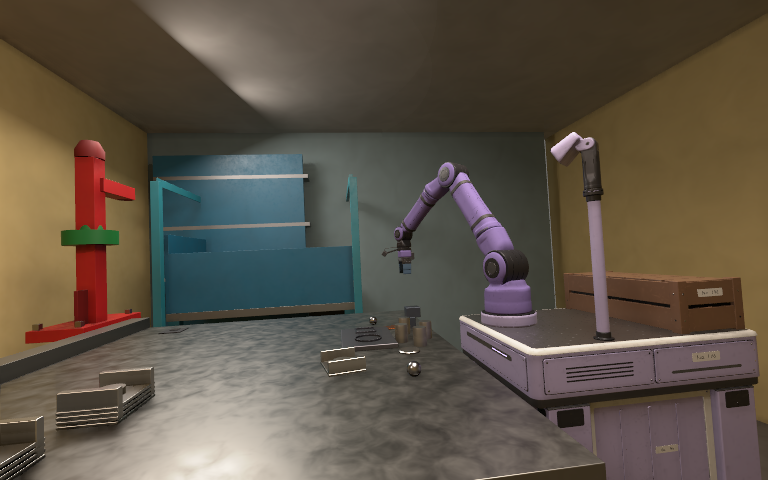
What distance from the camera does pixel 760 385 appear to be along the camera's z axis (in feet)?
7.740

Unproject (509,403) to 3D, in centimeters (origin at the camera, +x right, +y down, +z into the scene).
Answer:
(29.7, 38.7, 85.1)

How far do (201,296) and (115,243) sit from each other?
2.737 ft

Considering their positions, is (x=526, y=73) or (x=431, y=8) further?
(x=526, y=73)

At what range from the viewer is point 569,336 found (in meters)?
1.053

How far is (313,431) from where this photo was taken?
76.0 centimetres

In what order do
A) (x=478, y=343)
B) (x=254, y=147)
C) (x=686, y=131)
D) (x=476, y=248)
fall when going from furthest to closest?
(x=476, y=248) → (x=254, y=147) → (x=686, y=131) → (x=478, y=343)

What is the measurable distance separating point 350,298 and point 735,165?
288.4 centimetres

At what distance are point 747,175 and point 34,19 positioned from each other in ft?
14.500

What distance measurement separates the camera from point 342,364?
1115 mm

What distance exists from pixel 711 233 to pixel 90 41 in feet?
14.312

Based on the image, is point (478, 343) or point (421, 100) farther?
point (421, 100)

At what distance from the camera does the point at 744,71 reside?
2374 mm

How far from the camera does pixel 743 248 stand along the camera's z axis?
242.4cm

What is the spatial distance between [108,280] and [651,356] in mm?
3674

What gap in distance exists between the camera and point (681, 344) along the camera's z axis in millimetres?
982

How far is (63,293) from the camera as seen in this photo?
8.301ft

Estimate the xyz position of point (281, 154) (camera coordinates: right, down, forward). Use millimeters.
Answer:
(-1058, -883, 3717)

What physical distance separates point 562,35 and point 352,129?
2.193m

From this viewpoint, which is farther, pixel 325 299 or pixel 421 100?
pixel 421 100

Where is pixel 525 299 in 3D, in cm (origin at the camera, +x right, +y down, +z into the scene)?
(48.3, 20.3, 122.9)

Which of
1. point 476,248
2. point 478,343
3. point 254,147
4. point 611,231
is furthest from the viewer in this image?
point 476,248

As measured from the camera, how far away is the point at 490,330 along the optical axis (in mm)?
1190
